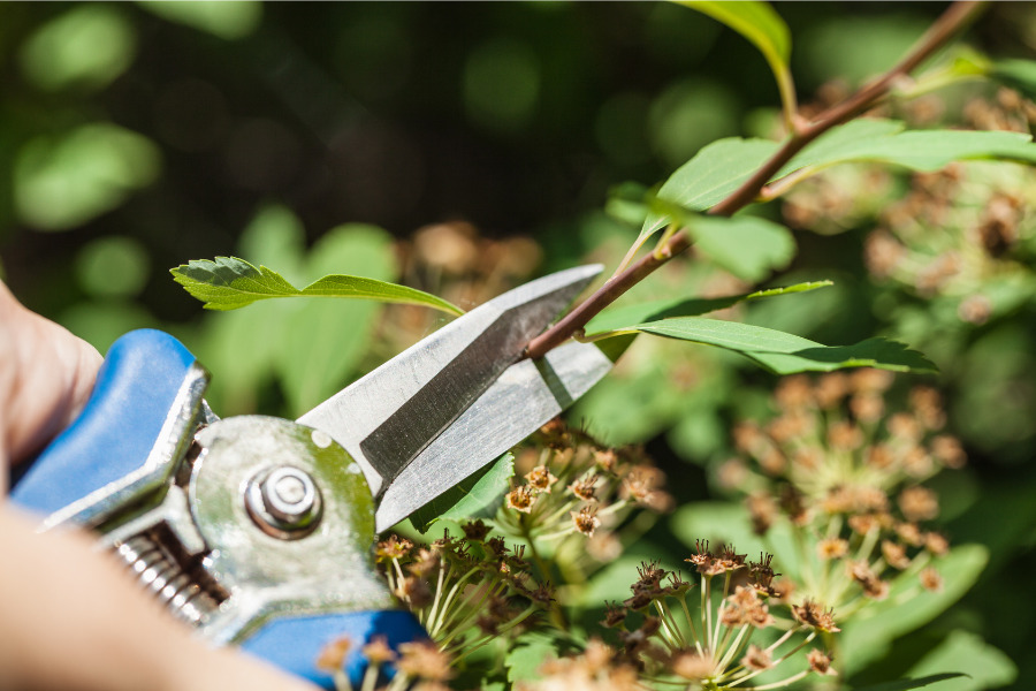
Quick one: depth of the shear spring? Measure in centimetres. Number only.
17.7
Need depth of the spot at (86, 435) from the camera. Measure in centimetres. Number only.
18.2
The metal blade at (439, 378) — depth? Measure in centimetres. Number only.
20.2
Between the green leaf at (787, 347) and the blue rubber handle at (109, 422), how far is it? Measure in centimetres. Number only.
10.4
